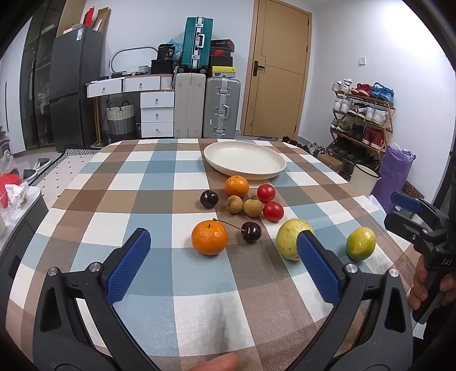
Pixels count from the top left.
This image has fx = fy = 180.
### Is the dark cherry at (209, 199) more than 4 centimeters wide, edge to edge? (Y/N)
N

### Tell me if the orange at (209, 236) would slide into a 2 centimeters opening without touching the sides. (Y/N)
N

### What's the straight distance from the orange at (209, 236) over to the plate at (252, 161), in centimeters? Leave out the unit.
29.2

### What's the distance from my viewpoint to the plate, in centimeters? Leave out the unit.
43.7

### Which one is more distant from the lens: the dark cherry at (209, 199) or the orange at (209, 236)?
dark cherry

